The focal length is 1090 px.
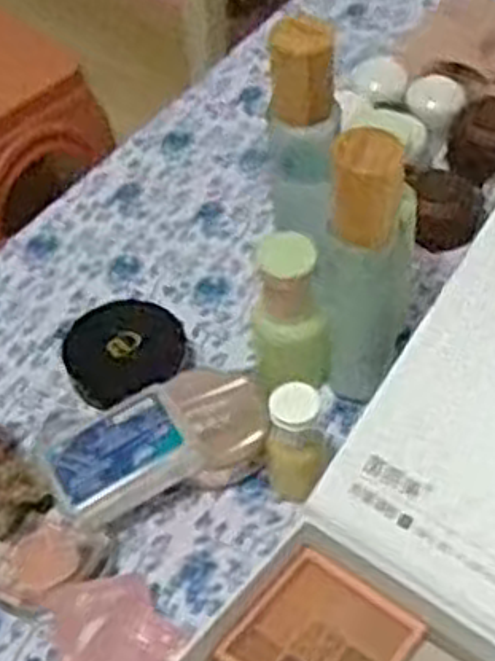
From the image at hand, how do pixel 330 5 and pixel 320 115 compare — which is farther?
pixel 330 5

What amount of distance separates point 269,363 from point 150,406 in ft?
0.270

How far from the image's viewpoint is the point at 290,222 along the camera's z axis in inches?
25.12

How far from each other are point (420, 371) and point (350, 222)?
0.083m

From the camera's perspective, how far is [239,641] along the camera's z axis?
53.3cm

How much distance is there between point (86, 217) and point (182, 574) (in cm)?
28.0

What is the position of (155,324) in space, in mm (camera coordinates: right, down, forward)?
(-55, -3, 666)

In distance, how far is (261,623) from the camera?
53.8 centimetres

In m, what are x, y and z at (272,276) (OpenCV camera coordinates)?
(0.014, -0.028, 0.579)

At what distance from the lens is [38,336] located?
68.5cm

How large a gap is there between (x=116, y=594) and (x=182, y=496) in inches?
3.09

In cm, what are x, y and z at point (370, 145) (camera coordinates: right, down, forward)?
(5.8, -8.7, 51.8)

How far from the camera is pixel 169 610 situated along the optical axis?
55.8 centimetres

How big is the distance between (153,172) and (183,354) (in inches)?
6.75

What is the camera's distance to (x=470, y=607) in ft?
1.660

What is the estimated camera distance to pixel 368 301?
1.940 ft

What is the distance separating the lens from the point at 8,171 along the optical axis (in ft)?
4.353

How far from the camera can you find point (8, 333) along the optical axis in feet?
2.252

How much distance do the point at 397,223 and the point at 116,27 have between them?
1715 mm
